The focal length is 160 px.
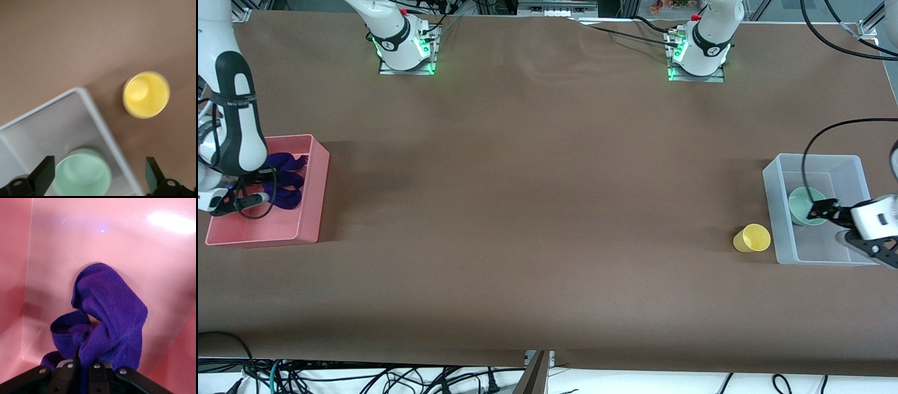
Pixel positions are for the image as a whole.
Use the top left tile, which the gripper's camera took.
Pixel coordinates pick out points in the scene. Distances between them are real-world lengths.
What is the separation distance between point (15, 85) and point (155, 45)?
306 millimetres

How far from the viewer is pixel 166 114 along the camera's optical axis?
0.35m

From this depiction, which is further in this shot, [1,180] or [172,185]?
[1,180]

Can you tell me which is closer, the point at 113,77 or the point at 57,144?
the point at 113,77

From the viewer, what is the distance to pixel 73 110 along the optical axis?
351 mm

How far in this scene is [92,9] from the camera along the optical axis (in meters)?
0.31

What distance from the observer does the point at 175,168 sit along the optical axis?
1.239 feet

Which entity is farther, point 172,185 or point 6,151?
point 6,151

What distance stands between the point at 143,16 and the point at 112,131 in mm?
254

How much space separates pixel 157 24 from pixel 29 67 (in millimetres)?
278

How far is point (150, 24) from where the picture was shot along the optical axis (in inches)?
12.41

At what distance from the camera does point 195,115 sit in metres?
0.35

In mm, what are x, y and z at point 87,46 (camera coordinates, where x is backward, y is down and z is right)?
(-327, -105, -21)

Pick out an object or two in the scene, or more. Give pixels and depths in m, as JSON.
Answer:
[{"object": "bowl", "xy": [83, 176], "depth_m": 0.384}]

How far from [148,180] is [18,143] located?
323 millimetres

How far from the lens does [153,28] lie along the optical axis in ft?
1.04

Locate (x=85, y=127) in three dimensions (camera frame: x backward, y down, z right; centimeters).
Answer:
(-35.8, 6.7, -2.7)

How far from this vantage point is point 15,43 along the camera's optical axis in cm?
32.9
